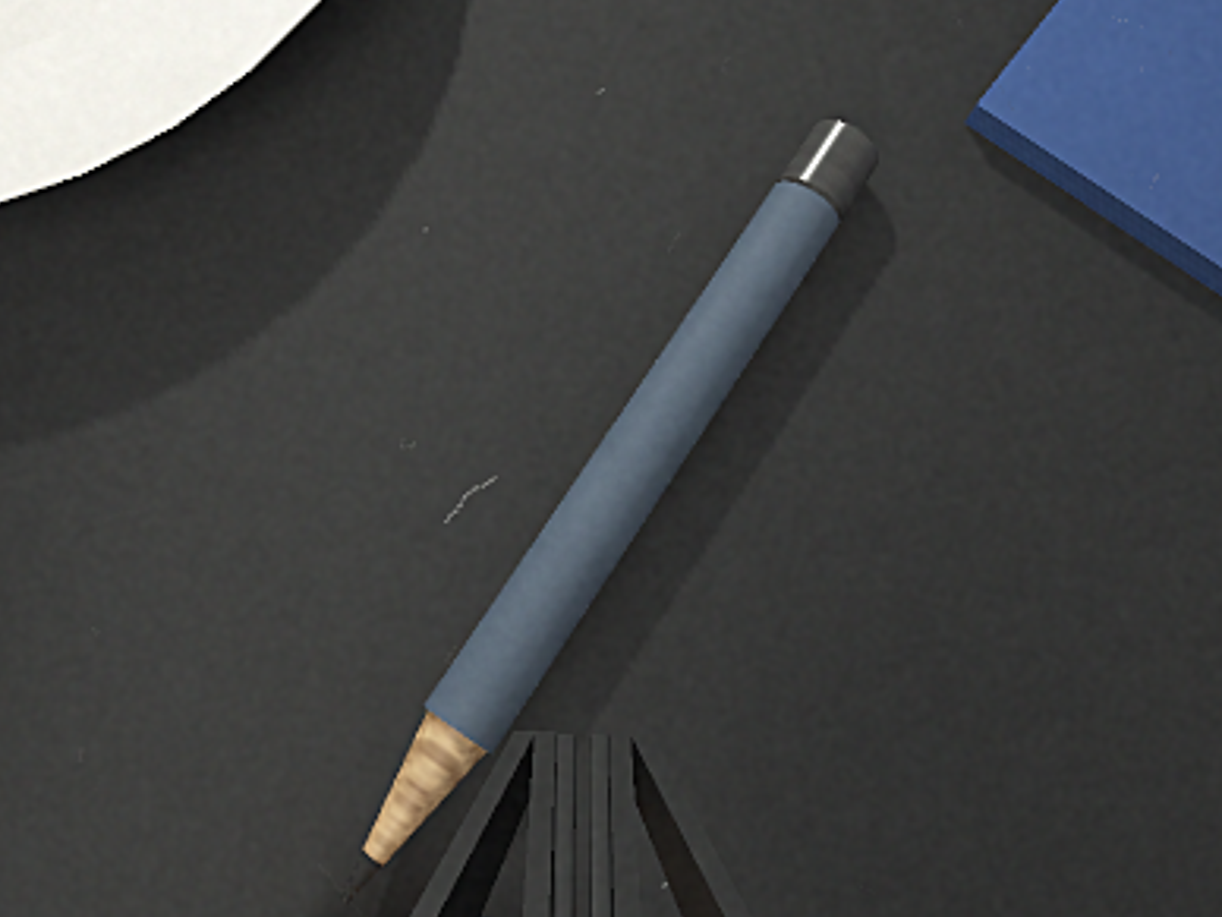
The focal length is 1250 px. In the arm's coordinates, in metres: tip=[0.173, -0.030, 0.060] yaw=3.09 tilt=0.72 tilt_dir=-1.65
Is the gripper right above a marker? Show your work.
Marker: pixel (622, 483)
Where the gripper would land if lowered vertically: (567, 748)
Error right in the picture ≈ 0.008 m
Error up in the picture ≈ 0.038 m
Picture right, in the arm's axes = (cos(yaw), sin(yaw)) = (cos(3.09), sin(3.09)) = (-0.999, 0.052)
Picture up, in the arm's axes = (-sin(yaw), cos(yaw)) = (-0.052, -0.999)
Move = error right × picture right + error up × picture up = 0.008 × (-0.999, 0.052) + 0.038 × (-0.052, -0.999) = (-0.010, -0.038) m
Target = tip + move = (0.173, -0.030) + (-0.010, -0.038) = (0.163, -0.068) m
Distance to move = √((-0.010)² + (-0.038)²) = 0.039 m
Lined up (within 0.02 m)? 0.039 ≥ 0.02, so no
